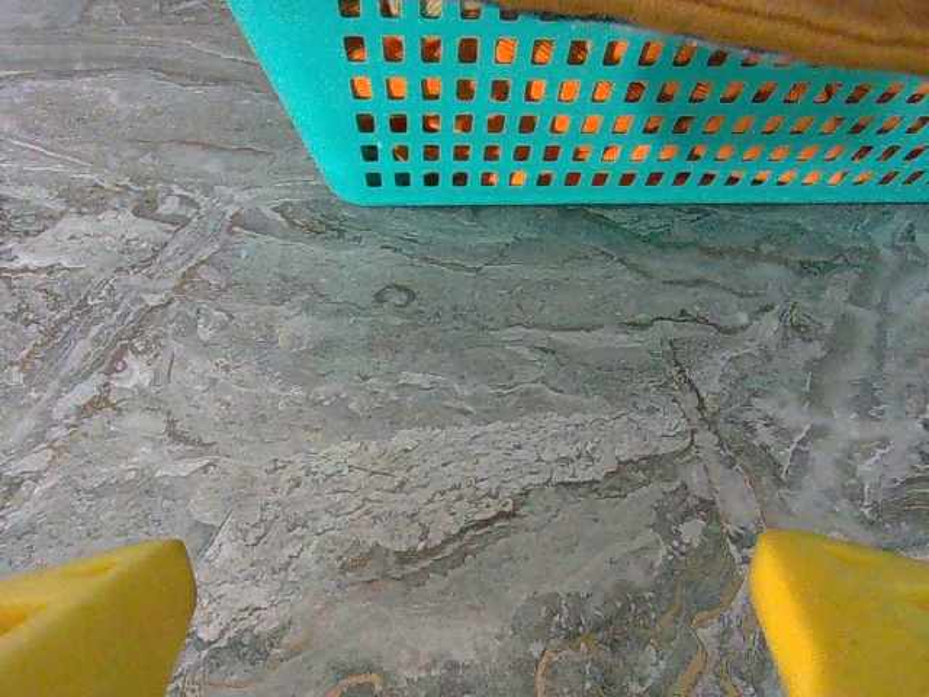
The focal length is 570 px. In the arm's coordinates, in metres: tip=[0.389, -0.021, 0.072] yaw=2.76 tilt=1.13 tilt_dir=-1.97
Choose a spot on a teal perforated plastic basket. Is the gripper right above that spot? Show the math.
Teal perforated plastic basket: pixel (466, 102)
Going straight down, the gripper lands at: (464, 642)
Offset right in the image: about 0.000 m
Offset up in the image: about 0.139 m
Image right, in the arm's axes = (cos(yaw), sin(yaw)) = (cos(2.76), sin(2.76)) = (-0.928, 0.372)
Image up, in the arm's axes = (-sin(yaw), cos(yaw)) = (-0.372, -0.928)
Move = offset right * image right + offset up * image up = 0.000 * (-0.928, 0.372) + 0.139 * (-0.372, -0.928) = (-0.052, -0.129) m
Target = tip + move = (0.389, -0.021) + (-0.052, -0.129) = (0.337, -0.150) m
Length of the move = sqrt((-0.052)^2 + (-0.129)^2) = 0.139 m
Lined up (within 0.02 m)? 0.139 >= 0.02, so no
